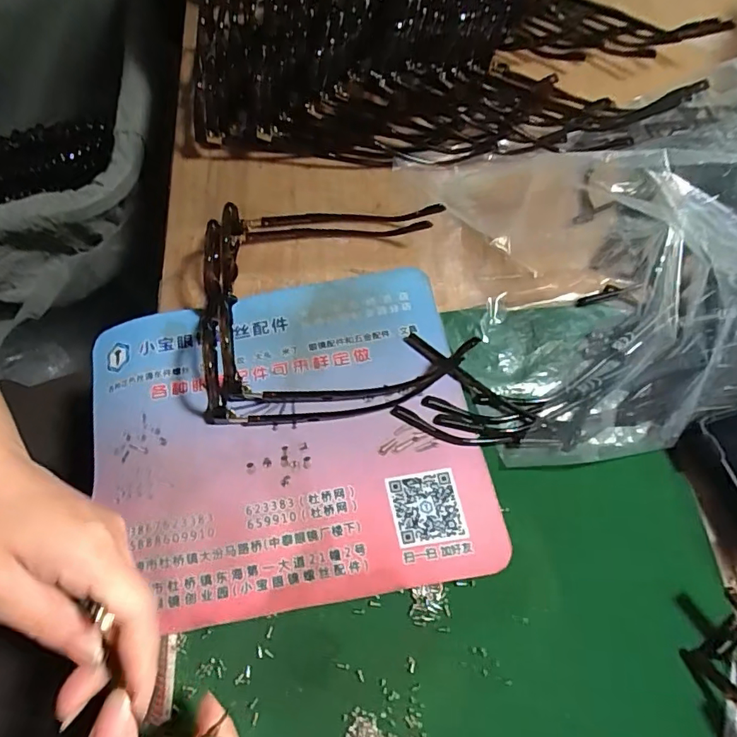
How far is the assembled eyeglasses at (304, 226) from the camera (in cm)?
32.3
